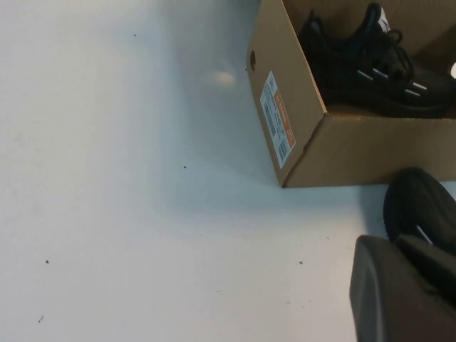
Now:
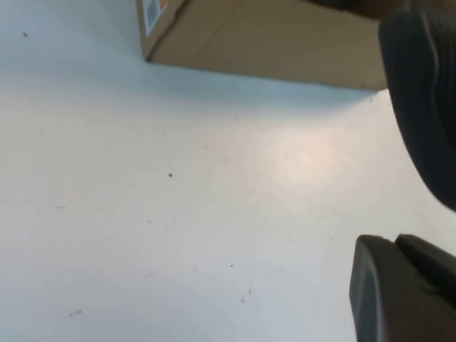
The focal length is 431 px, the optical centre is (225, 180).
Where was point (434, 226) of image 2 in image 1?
out of view
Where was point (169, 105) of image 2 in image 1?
[304, 218]
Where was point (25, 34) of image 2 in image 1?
[196, 181]
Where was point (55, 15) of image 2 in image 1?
[215, 165]
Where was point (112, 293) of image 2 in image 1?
out of view
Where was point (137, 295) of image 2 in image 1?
out of view
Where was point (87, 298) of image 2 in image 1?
out of view
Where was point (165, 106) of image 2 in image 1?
[301, 220]
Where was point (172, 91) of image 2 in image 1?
[305, 207]
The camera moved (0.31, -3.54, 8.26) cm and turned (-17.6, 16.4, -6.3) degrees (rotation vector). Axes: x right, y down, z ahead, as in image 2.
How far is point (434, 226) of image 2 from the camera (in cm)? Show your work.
In image 1: out of view, so can't triangulate
Depth ≈ 51.8 cm
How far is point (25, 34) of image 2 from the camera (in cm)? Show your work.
In image 1: (196, 181)
Lens distortion: small
Without the rotation = (196, 181) rotated by (17.6, -16.4, 6.3) degrees = (68, 28)
Parallax in x = 68 - 25 = 43 px
Pixels from centre = 68 - 225 = -157 px
Depth = (focal length * move right - pixels from centre * move ahead) / parallax = (431 * 0.31 - (-157) * 8.26) / 43 = (133.61 - (-1296.82)) / 43 = 1430.43 / 43 = 33.3 cm
